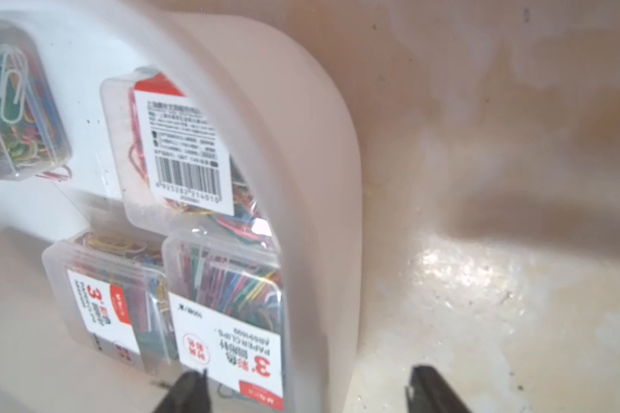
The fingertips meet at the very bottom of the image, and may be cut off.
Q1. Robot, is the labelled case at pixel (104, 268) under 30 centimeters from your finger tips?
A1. Yes.

